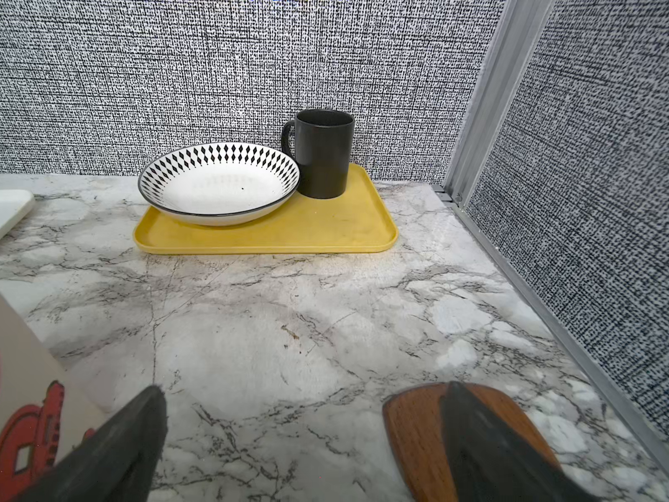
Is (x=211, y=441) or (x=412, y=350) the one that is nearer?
(x=211, y=441)

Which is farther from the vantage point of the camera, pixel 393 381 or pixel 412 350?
pixel 412 350

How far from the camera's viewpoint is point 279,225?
0.35 m

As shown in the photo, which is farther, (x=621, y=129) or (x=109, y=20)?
(x=109, y=20)

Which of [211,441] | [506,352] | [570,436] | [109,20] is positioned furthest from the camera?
[109,20]

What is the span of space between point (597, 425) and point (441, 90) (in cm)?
42.6

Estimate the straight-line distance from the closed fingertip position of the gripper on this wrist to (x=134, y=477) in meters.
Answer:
0.05

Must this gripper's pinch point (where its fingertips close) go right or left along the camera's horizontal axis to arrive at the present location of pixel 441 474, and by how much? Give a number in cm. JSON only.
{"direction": "right", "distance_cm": 7.3}

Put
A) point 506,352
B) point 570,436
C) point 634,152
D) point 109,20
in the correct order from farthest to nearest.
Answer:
point 109,20
point 634,152
point 506,352
point 570,436

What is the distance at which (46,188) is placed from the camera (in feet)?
1.22

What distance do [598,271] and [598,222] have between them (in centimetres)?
4.9

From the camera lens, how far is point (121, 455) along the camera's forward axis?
0.07 meters

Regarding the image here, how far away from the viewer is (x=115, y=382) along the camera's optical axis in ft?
0.62

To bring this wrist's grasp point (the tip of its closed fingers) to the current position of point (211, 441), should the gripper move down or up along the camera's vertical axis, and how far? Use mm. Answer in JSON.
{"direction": "down", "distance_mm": 65}

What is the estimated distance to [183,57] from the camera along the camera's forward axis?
0.38 metres

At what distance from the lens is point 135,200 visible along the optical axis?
0.37 meters

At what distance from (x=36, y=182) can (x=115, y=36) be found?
0.798 ft

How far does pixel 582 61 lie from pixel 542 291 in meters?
0.25

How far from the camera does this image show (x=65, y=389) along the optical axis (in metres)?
0.12

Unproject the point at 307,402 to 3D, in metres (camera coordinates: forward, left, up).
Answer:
(0.200, 0.020, -0.100)

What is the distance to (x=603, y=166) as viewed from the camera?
0.33 meters

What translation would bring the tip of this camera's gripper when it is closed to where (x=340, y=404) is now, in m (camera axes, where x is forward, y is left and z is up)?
(0.107, -0.014, -0.053)

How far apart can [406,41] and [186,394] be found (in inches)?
19.28

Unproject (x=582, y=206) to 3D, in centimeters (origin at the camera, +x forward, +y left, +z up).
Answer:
(34.9, -27.3, 4.7)

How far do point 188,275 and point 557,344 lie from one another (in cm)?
34.9

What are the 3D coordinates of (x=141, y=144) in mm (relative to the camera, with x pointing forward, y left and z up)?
(437, 331, 169)

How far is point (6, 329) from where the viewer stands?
93mm
